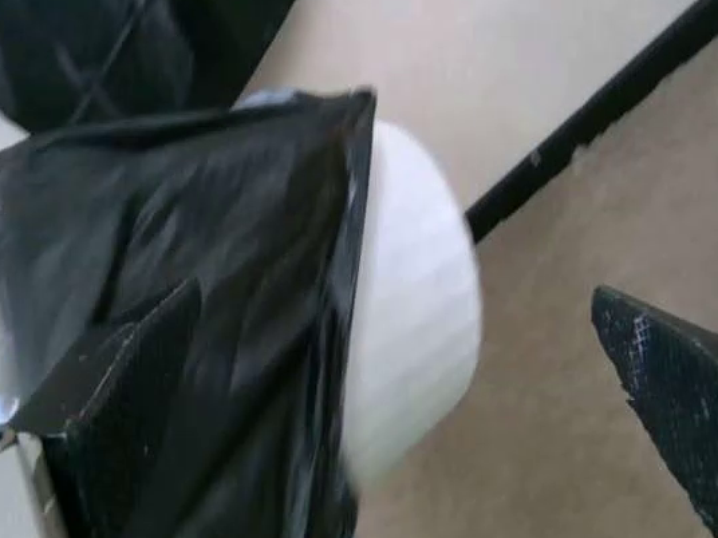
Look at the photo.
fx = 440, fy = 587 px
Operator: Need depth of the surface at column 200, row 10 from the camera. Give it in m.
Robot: 0.433 m.
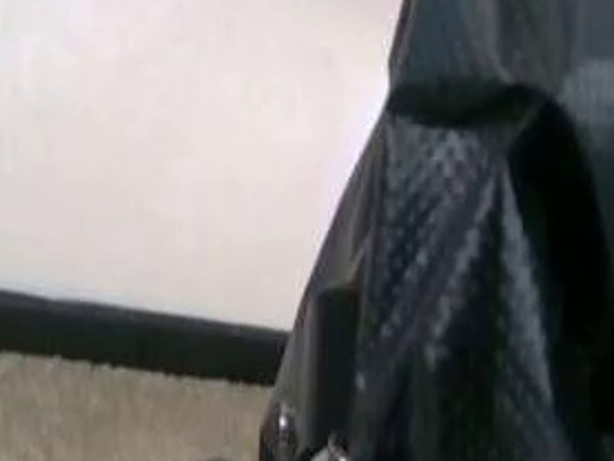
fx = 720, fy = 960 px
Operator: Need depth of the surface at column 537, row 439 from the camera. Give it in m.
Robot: 0.067 m.
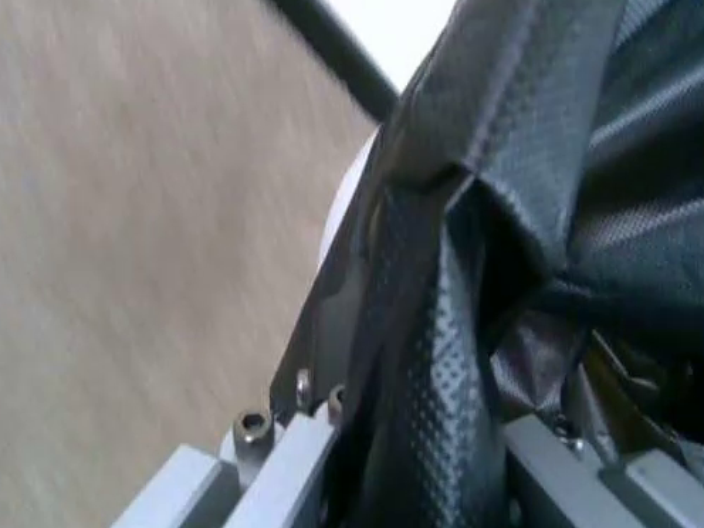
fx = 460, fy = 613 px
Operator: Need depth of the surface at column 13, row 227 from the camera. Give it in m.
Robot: 0.319 m.
